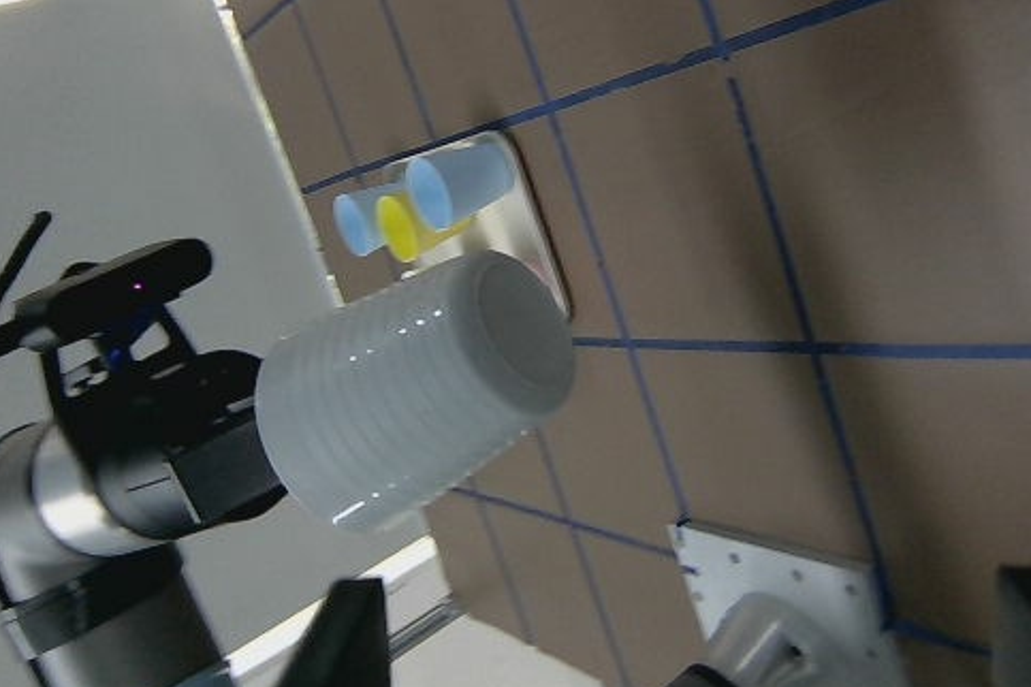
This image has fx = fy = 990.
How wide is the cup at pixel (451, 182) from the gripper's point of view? 65 mm
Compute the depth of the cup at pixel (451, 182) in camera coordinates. 959 mm
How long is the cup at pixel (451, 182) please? 105 mm
